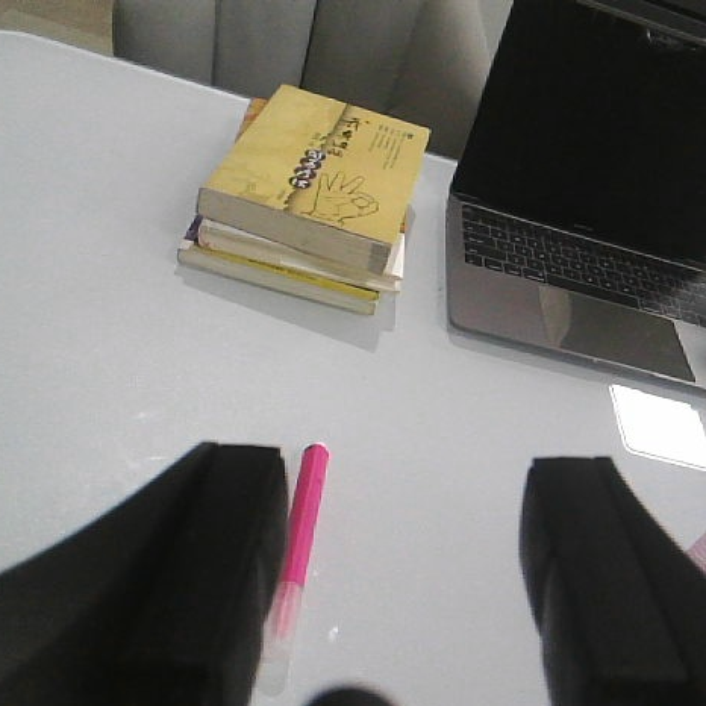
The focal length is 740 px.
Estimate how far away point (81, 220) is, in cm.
56.2
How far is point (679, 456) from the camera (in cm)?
57.1
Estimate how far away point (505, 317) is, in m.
0.62
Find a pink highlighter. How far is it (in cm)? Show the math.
Location: (284, 614)
Edge pixels: (268, 694), (315, 444)
Span in pixels = sqrt((315 - 268)^2 + (694 - 444)^2) = 254 px
Actual span: about 13.8 cm
Distance = focal length * actual span / span in pixels = 740 * 13.8 / 254 = 40.2 cm
